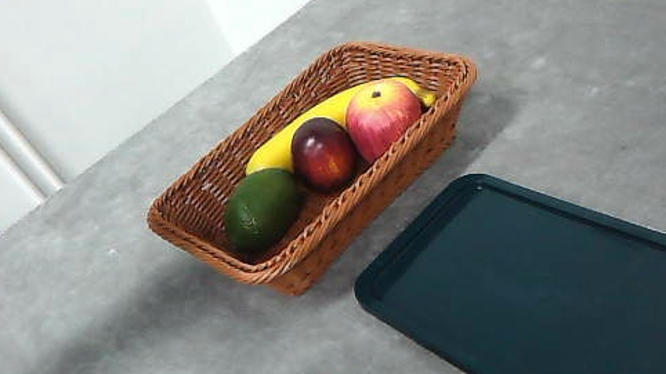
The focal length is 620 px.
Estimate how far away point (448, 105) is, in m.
0.527
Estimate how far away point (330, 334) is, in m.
0.487
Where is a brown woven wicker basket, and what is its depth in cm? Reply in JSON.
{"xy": [390, 184], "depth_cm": 54.0}
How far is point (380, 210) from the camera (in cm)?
55.8
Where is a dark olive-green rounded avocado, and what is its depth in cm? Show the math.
Pixel: (261, 209)
Edges: (233, 189), (286, 231)
Apparent span = √((286 - 233)² + (231 - 189)²) = 68 px
Actual span ≈ 6.0 cm
Depth = focal length × actual span / apparent span = 620 × 6.0 / 68 = 54.7 cm
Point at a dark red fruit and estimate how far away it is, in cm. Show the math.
Pixel: (324, 152)
Edges: (301, 178), (346, 133)
Apparent span = √((346 - 301)² + (178 - 133)²) = 64 px
Actual span ≈ 5.8 cm
Depth = focal length × actual span / apparent span = 620 × 5.8 / 64 = 56.2 cm
